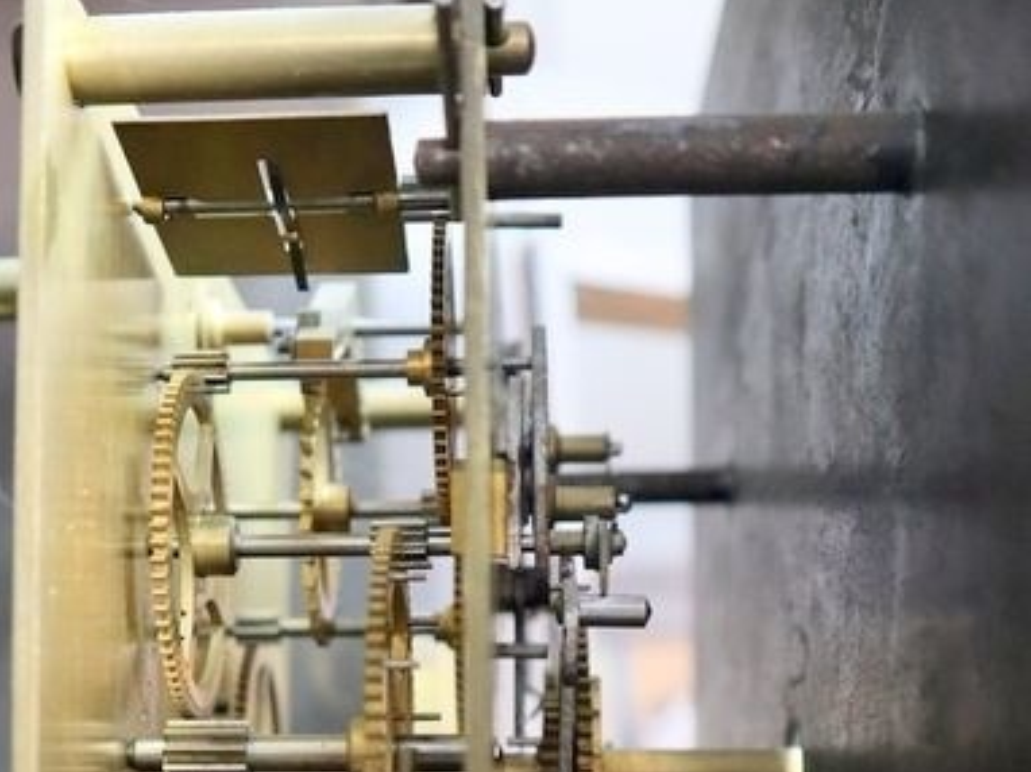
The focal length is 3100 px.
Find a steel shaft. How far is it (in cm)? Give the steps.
Position in the image: (697, 155)
Opposite edges: (416, 160), (924, 149)
Size in pixels = √((924 - 416)² + (160 - 149)²) = 508 px
Real size ≈ 5.2 cm
Depth = focal length · real size / size in pixels = 3100 · 5.2 / 508 = 31.7 cm
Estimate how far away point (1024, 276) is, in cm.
27.0
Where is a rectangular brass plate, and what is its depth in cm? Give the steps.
Position in the image: (238, 182)
Opposite edges: (130, 166), (395, 211)
Size in pixels = √((395 - 130)² + (211 - 166)²) = 269 px
Real size ≈ 2.9 cm
Depth = focal length · real size / size in pixels = 3100 · 2.9 / 269 = 33.4 cm
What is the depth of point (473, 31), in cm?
29.2
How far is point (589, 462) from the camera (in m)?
0.401
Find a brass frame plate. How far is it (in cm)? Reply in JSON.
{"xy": [66, 757], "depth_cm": 30.5}
